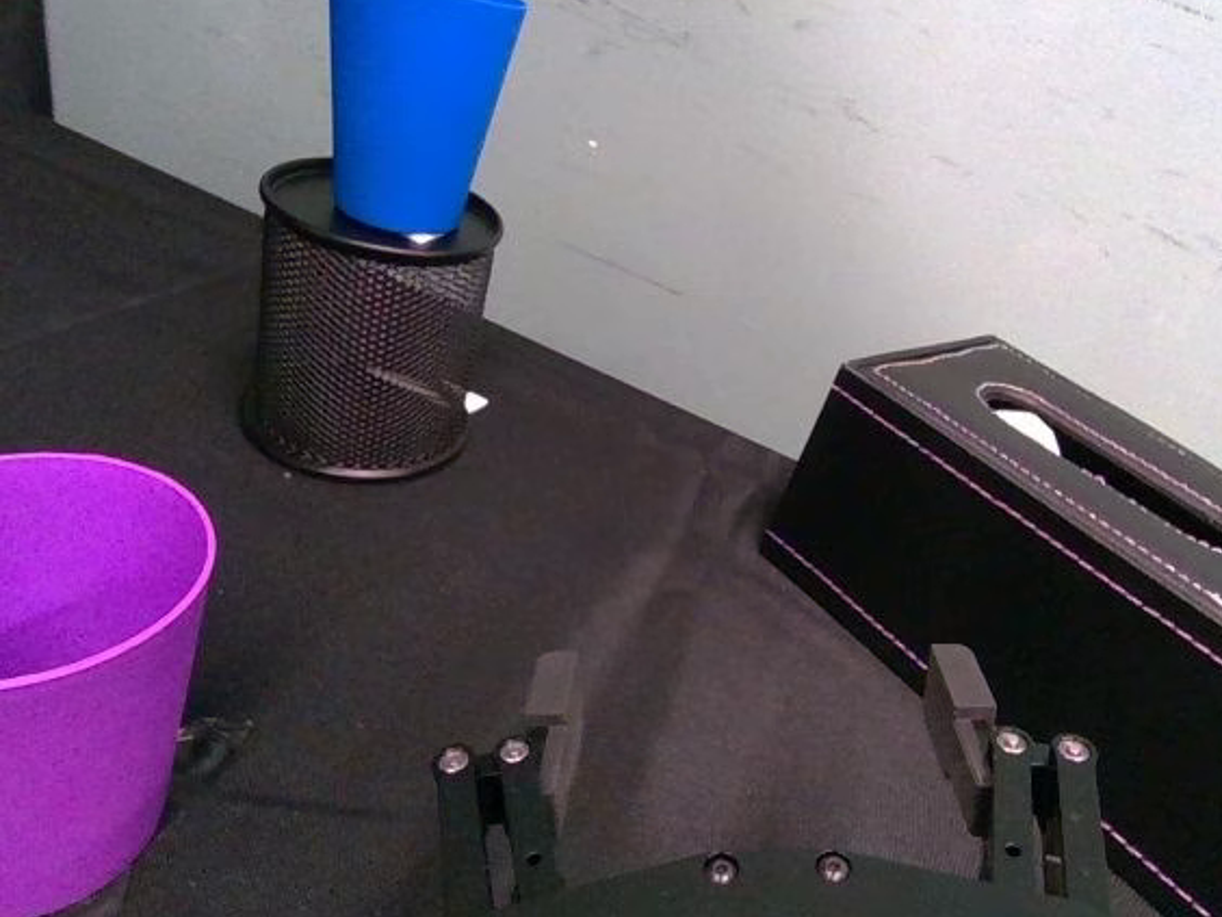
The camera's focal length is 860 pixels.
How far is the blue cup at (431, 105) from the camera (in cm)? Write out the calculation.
Real size ≈ 5.0 cm
Endpoints: (333, 75), (488, 123)
Size in the image = √((488 − 333)² + (123 − 75)²) = 162 px
Depth = focal length × real size / size in the image = 860 × 5.0 / 162 = 26.5 cm
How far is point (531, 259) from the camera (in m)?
0.76
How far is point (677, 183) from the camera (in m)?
0.69
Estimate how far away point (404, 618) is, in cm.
27.5
